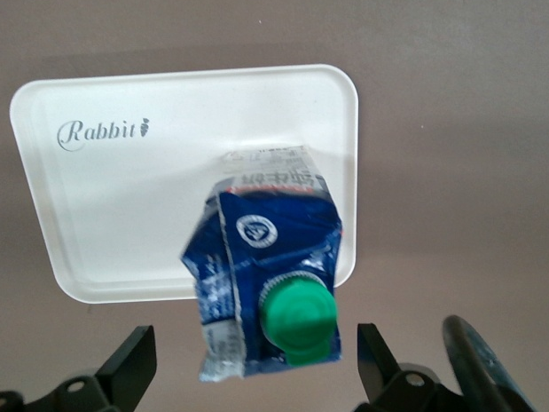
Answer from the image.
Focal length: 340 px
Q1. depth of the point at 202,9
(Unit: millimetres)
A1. 287 millimetres

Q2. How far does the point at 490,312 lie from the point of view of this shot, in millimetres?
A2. 383 millimetres

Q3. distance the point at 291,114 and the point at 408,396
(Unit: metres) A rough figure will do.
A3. 0.25 metres

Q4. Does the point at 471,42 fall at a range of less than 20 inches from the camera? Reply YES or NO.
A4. YES

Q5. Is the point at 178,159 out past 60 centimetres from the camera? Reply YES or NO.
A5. NO

